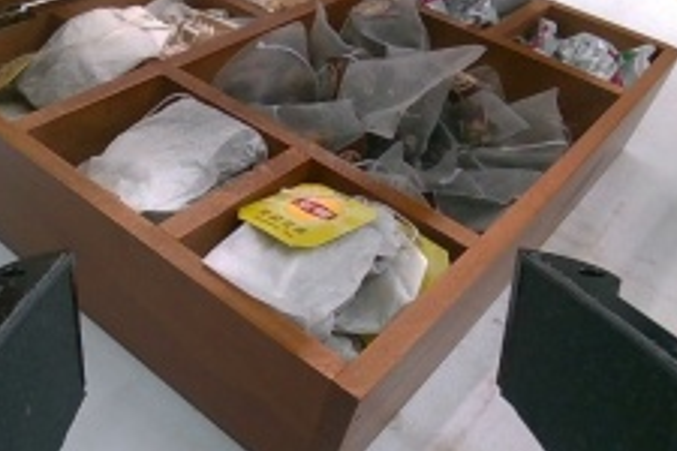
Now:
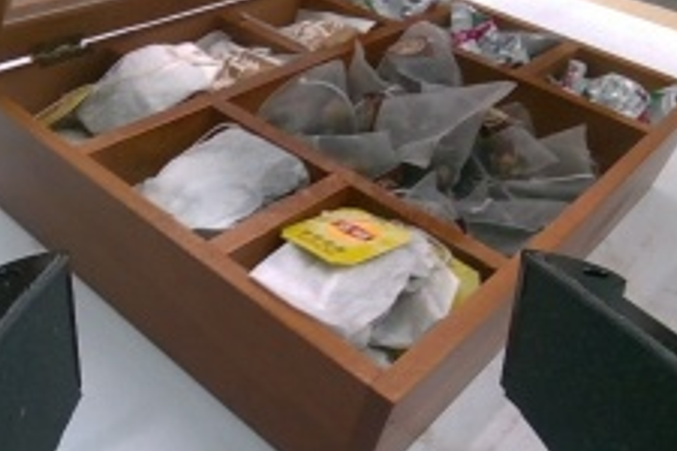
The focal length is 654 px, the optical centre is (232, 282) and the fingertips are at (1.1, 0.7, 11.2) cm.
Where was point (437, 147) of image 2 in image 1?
[404, 115]
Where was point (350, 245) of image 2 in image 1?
[312, 225]
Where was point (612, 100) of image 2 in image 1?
[583, 61]
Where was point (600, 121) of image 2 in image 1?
[571, 84]
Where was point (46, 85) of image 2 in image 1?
out of view
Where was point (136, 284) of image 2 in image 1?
[85, 271]
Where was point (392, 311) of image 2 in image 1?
[357, 296]
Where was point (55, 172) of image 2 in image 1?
out of view
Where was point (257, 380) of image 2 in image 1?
[215, 372]
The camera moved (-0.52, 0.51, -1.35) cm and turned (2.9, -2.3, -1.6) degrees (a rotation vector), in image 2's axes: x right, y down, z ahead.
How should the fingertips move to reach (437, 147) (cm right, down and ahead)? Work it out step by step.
Match in image 1: (404, 115)
Lens distortion: small
Without the rotation = (404, 115) rotated by (-2.9, 2.3, 1.6) degrees = (434, 153)
Shift in y = 153 − 147 = 6 px, too small to triangulate
Estimated depth ≈ 23.6 cm
Right of the camera = (x − centre x) × depth ÷ focal length = (437 − 232) × 23.6 ÷ 654 = 7.4 cm
Down from the camera = (y − centre y) × depth ÷ focal length = (147 − 282) × 23.6 ÷ 654 = -4.9 cm
From the fingertips = (right, down, depth) − fingertips = (7.4, -4.9, 23.6) − (1.1, 0.7, 11.2) = (6.3, -5.6, 12.4) cm
Would the fingertips close on that exact spot? no
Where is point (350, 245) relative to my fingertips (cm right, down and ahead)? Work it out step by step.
Match in image 1: (312, 225)
Lens distortion: small
Without the rotation = (312, 225) rotated by (-2.9, 2.3, 1.6) degrees = (340, 261)
Shift in y = 261 − 245 = 16 px
Pixels from centre = 261 − 282 = -21 px
Depth = (focal length × move down − pixels from centre × move ahead) ÷ shift = (654 × 0.51 − (-21) × (-1.35)) ÷ 16 = (333.54 − 28.35) ÷ 16 = 305.19 ÷ 16 = 19.1 cm
Right of the camera = (x − centre x) × depth ÷ focal length = (350 − 232) × 19.1 ÷ 654 = 3.4 cm
Down from the camera = (y − centre y) × depth ÷ focal length = (245 − 282) × 19.1 ÷ 654 = -1.1 cm
From the fingertips = (right, down, depth) − fingertips = (3.4, -1.1, 19.1) − (1.1, 0.7, 11.2) = (2.3, -1.8, 7.9) cm
Would the fingertips close on that exact spot? no
